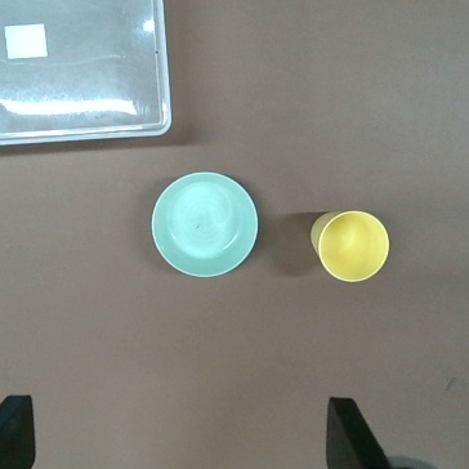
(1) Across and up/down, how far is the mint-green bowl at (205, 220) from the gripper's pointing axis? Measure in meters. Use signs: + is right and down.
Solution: 0.002, -0.045
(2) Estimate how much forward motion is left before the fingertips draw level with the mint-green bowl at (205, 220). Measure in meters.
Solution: 0.447
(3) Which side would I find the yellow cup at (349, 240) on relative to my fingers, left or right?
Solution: right
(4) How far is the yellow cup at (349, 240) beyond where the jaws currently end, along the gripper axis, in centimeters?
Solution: 40.9
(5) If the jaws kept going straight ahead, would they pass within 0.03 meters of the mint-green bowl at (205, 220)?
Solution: no
